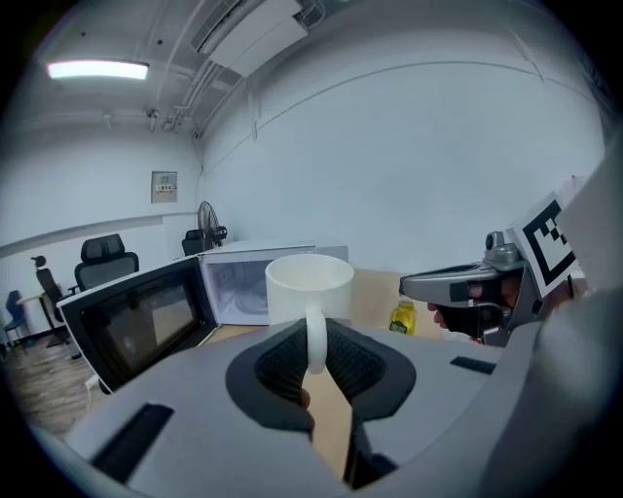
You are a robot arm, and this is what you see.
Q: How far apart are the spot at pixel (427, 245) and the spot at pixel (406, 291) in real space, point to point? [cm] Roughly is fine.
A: 75
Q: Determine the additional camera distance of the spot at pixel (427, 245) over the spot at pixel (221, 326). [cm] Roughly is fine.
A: 27
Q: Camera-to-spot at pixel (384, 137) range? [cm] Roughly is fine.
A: 70
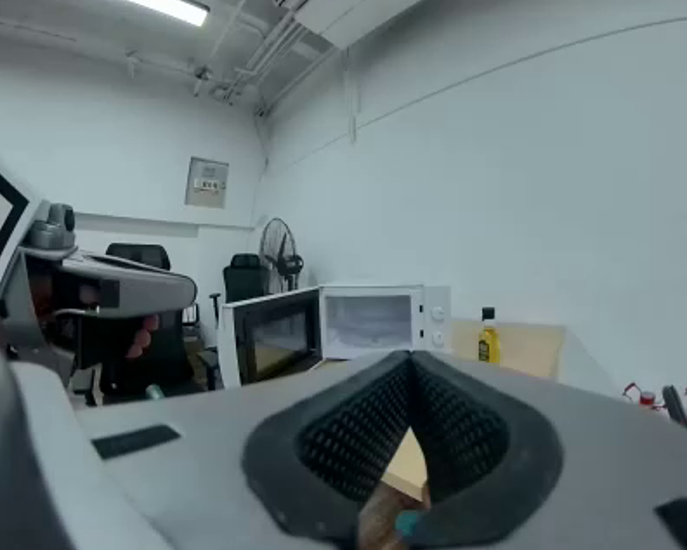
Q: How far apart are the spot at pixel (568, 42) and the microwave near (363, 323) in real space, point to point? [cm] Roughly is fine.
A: 165
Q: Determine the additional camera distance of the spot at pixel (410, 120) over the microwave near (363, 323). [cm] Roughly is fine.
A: 62
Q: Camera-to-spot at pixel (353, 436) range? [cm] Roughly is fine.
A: 8
